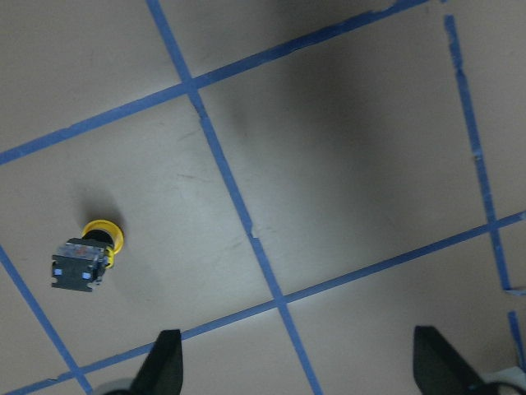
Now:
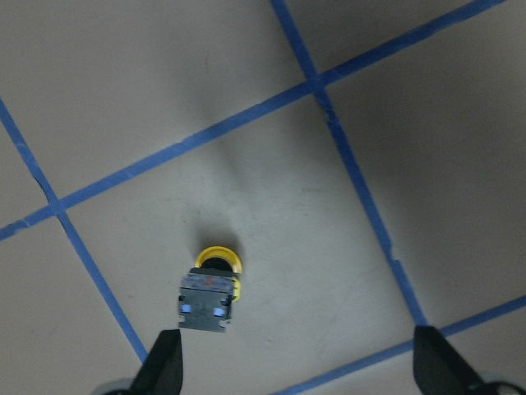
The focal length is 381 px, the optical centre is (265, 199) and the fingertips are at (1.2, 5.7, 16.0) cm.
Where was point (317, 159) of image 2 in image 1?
[191, 150]
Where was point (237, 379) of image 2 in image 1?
[120, 331]
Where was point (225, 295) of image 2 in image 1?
[93, 262]
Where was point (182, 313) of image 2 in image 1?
[55, 276]
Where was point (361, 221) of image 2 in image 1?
[227, 205]
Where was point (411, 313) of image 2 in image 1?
[267, 280]
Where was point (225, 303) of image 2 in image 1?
[93, 269]
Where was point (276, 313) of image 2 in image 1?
[155, 278]
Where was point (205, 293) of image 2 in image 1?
[74, 260]
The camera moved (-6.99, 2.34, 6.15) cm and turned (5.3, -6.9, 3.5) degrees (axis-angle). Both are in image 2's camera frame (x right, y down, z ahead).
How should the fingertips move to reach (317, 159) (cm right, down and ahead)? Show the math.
Same point in image 1: (191, 150)
Lens distortion: small
Corrected for the turn = (191, 150) rotated by (-5.3, 6.9, -3.5) degrees = (236, 189)
Disparity in x = 236 - 317 = -81 px
Pixels from centre = 236 - 265 = -29 px
Depth = (focal length * move right - pixels from centre * move ahead) / disparity = (381 * (-6.99) - (-29) * 6.15) / (-81) = (-2663.19 - (-178.35)) / (-81) = -2484.84 / (-81) = 30.7 cm
Right of the camera = (x - centre x) * depth / focal length = (317 - 265) * 30.7 / 381 = 4.2 cm
Down from the camera = (y - centre y) * depth / focal length = (159 - 199) * 30.7 / 381 = -3.2 cm
From the fingertips = (right, down, depth) - fingertips = (4.2, -3.2, 30.7) - (1.2, 5.7, 16.0) = (3.0, -8.9, 14.7) cm
Would the fingertips close on that exact spot? no
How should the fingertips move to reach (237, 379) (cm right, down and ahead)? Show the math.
Same point in image 1: (120, 331)
Lens distortion: small
Corrected for the turn = (120, 331) rotated by (-5.3, 6.9, -3.5) degrees = (175, 374)
Disparity in x = 175 - 237 = -62 px
Pixels from centre = 175 - 265 = -90 px
Depth = (focal length * move right - pixels from centre * move ahead) / disparity = (381 * (-6.99) - (-90) * 6.15) / (-62) = (-2663.19 - (-553.5)) / (-62) = -2109.69 / (-62) = 34.0 cm
Right of the camera = (x - centre x) * depth / focal length = (237 - 265) * 34.0 / 381 = -2.5 cm
Down from the camera = (y - centre y) * depth / focal length = (379 - 199) * 34.0 / 381 = 16.1 cm
From the fingertips = (right, down, depth) - fingertips = (-2.5, 16.1, 34.0) - (1.2, 5.7, 16.0) = (-3.7, 10.4, 18.0) cm
Would the fingertips close on that exact spot? no
